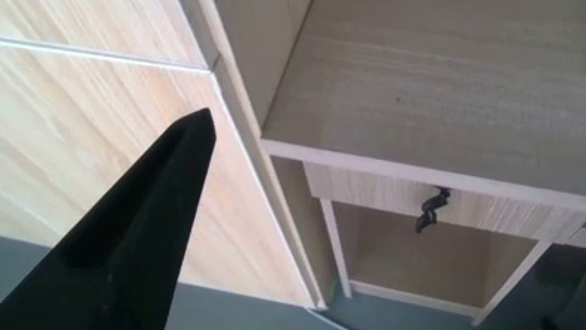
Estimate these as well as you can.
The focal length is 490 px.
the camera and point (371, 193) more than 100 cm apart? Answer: No
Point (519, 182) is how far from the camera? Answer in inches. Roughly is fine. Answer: 16 in
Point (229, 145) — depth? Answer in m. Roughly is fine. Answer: 0.47 m
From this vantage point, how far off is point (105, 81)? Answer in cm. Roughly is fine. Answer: 42 cm
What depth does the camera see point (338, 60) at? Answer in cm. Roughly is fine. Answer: 50 cm
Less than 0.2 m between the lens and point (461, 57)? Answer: No
